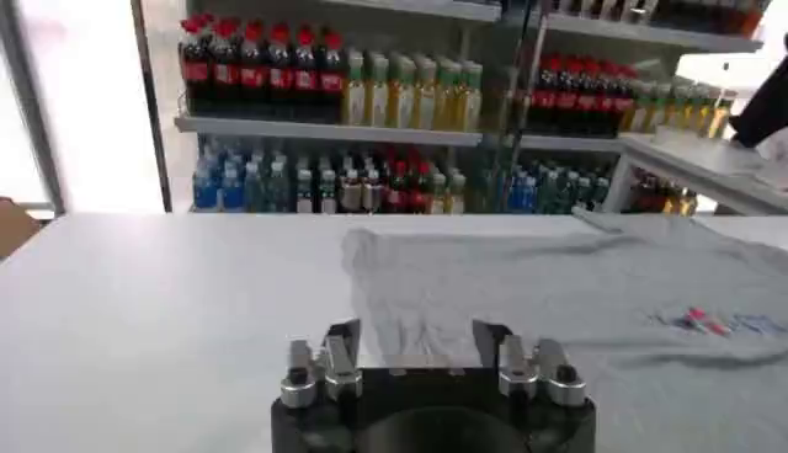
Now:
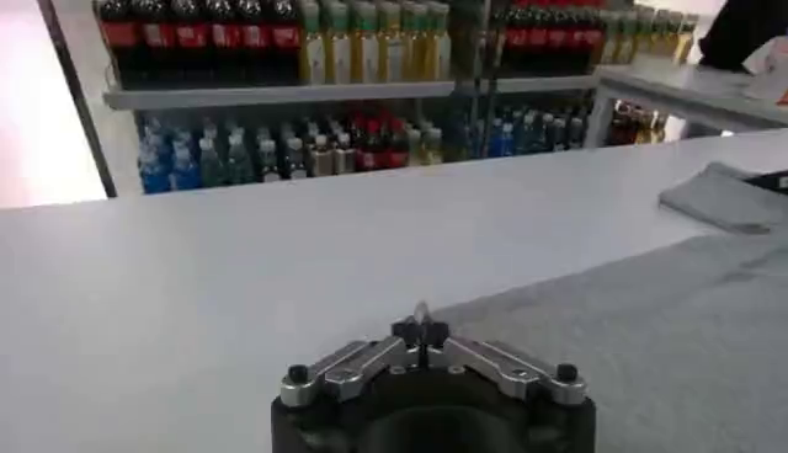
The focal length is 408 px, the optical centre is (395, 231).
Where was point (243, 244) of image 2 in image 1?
[234, 257]
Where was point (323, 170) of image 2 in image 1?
[351, 201]
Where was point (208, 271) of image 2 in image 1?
[204, 273]
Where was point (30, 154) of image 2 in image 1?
[112, 157]
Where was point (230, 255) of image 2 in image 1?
[223, 264]
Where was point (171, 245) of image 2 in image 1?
[185, 251]
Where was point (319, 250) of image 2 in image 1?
[287, 269]
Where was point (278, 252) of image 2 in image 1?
[257, 267]
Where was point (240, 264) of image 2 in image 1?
[228, 271]
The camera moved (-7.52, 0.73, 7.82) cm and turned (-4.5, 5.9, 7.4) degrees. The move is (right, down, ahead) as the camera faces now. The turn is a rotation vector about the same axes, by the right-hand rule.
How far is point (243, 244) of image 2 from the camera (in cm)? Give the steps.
Same point in image 1: (234, 257)
Lens distortion: small
Without the rotation = (234, 257) rotated by (4.5, -5.9, -7.4) degrees = (187, 250)
Shift in x = 187 - 243 = -56 px
Pixels from centre = 187 - 395 = -208 px
Depth = (focal length · move right - pixels from centre · move ahead) / shift = (408 · (-7.52) - (-208) · 7.82) / (-56) = (-3068.16 - (-1626.56)) / (-56) = -1441.6 / (-56) = 25.7 cm
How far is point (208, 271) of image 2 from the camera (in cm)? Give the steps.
Same point in image 1: (204, 273)
Lens distortion: small
Without the rotation = (204, 273) rotated by (4.5, -5.9, -7.4) degrees = (157, 270)
Shift in x = 157 - 208 = -51 px
Pixels from centre = 157 - 395 = -238 px
Depth = (focal length · move right - pixels from centre · move ahead) / shift = (408 · (-7.52) - (-238) · 7.82) / (-51) = (-3068.16 - (-1861.16)) / (-51) = -1207 / (-51) = 23.7 cm
